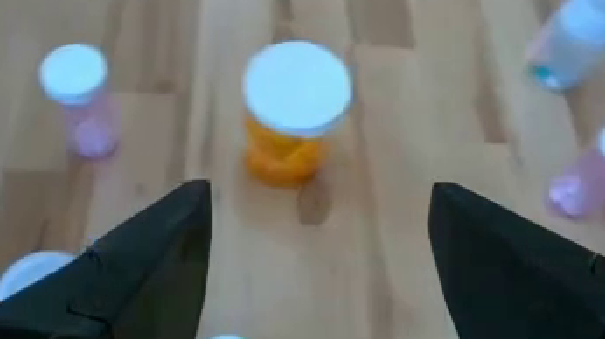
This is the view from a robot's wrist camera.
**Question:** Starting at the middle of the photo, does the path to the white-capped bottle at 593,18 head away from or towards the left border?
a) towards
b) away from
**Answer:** b

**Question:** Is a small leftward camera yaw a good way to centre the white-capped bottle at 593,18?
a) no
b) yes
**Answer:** a

